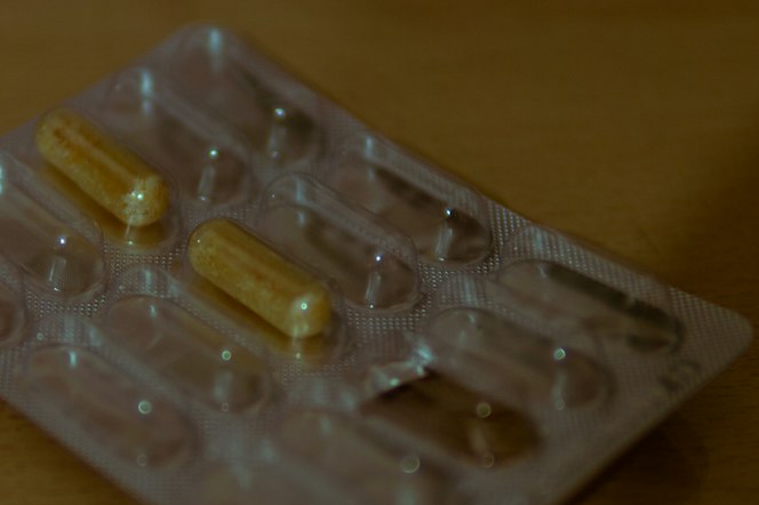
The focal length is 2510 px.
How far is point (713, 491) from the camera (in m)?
0.272
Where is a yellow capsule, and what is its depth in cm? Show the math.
Pixel: (258, 279)
Edges: (196, 232), (326, 325)
Apparent size = sqrt((326 - 196)^2 + (325 - 232)^2) = 160 px
Actual size ≈ 1.8 cm
Depth = focal length * actual size / apparent size = 2510 * 1.8 / 160 = 28.2 cm
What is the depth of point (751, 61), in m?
0.329
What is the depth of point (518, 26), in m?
0.335
